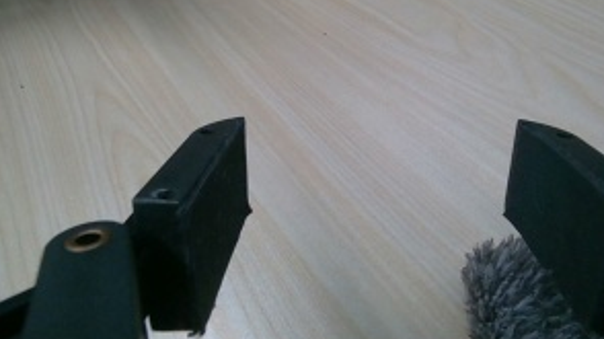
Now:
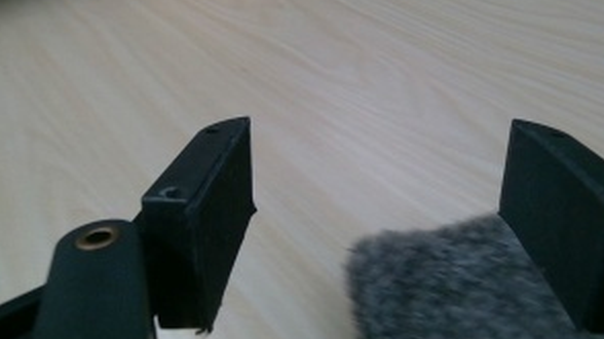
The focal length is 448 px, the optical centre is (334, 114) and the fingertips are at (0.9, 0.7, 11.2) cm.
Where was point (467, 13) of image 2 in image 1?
out of view
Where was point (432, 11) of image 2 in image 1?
out of view
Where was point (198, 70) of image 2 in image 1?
[273, 33]
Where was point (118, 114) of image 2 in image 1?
[188, 77]
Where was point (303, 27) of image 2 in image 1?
out of view
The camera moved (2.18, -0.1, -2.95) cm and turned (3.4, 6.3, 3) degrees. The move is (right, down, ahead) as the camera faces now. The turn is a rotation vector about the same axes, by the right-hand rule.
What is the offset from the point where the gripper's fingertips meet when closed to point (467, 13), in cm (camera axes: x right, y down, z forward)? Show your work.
Match in image 1: out of view, so can't triangulate
Estimated depth: about 30.8 cm
Right of the camera = (x - centre x) * depth / focal length = (467 - 334) * 30.8 / 448 = 9.1 cm
Down from the camera = (y - centre y) * depth / focal length = (13 - 114) * 30.8 / 448 = -6.9 cm
From the fingertips = (right, down, depth) - fingertips = (9.1, -6.9, 30.8) - (0.9, 0.7, 11.2) = (8.2, -7.6, 19.6) cm
Between the fingers? no
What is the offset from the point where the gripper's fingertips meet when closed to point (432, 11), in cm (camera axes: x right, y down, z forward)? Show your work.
Match in image 1: out of view, so can't triangulate
Estimated depth: about 31.6 cm
Right of the camera = (x - centre x) * depth / focal length = (432 - 334) * 31.6 / 448 = 6.9 cm
Down from the camera = (y - centre y) * depth / focal length = (11 - 114) * 31.6 / 448 = -7.3 cm
From the fingertips = (right, down, depth) - fingertips = (6.9, -7.3, 31.6) - (0.9, 0.7, 11.2) = (6.0, -8.0, 20.4) cm
Between the fingers? no
